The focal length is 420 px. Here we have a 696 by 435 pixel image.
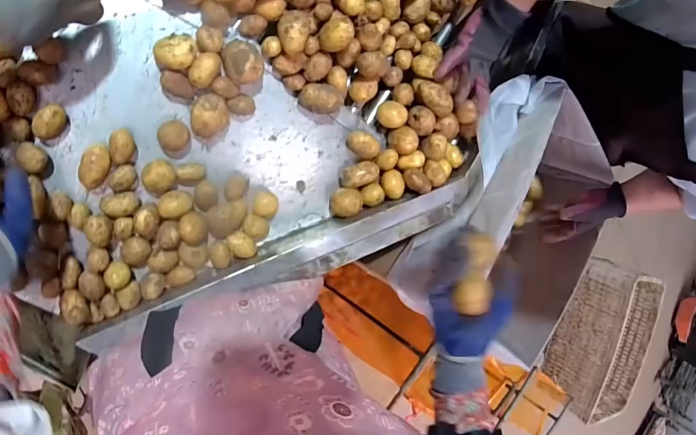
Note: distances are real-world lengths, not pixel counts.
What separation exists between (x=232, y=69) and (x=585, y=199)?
0.65 m

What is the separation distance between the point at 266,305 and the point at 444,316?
19.9cm

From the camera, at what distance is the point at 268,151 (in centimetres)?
55.0

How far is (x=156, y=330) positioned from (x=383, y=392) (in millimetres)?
896

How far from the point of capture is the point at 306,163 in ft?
1.90

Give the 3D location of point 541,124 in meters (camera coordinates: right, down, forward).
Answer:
(0.316, -0.158, 0.615)

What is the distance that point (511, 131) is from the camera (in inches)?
24.93

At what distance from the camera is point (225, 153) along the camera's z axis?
1.729 ft

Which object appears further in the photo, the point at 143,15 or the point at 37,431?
the point at 143,15

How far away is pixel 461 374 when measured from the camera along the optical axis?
1.477 ft

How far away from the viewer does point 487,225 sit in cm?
59.5

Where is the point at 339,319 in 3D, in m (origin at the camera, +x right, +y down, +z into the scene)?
(-0.025, 0.326, 1.324)

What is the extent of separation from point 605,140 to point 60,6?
82.4 cm

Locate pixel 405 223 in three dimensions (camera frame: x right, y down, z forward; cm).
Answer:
(8.4, 0.8, 60.9)

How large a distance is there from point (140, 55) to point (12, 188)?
0.753 ft

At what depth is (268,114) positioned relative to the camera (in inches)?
21.16

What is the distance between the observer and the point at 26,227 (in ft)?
1.07

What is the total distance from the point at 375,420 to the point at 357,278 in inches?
46.80

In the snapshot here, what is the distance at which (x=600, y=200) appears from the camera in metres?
0.68
